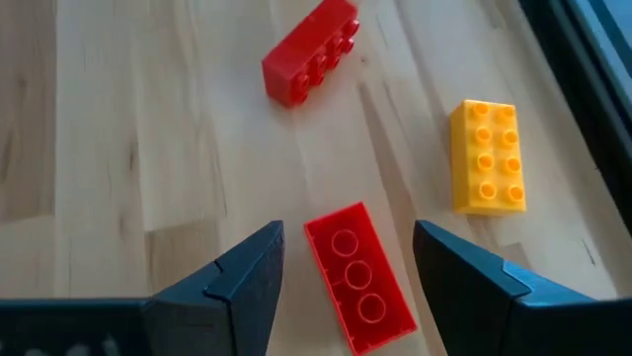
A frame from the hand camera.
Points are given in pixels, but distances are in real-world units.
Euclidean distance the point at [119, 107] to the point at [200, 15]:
81 millimetres
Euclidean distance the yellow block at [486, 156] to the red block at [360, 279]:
96 millimetres
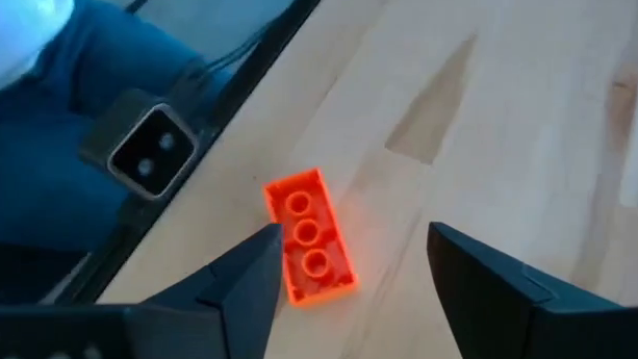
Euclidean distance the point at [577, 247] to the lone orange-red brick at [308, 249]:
135 millimetres
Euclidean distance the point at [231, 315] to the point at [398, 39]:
233 millimetres
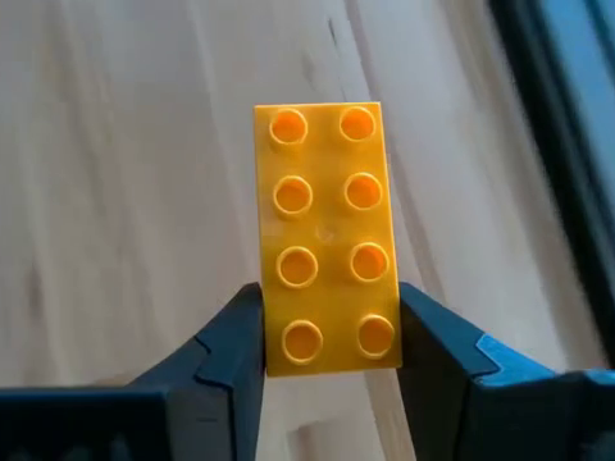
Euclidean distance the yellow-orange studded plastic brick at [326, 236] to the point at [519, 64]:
238 millimetres
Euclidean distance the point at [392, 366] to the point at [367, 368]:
6 millimetres
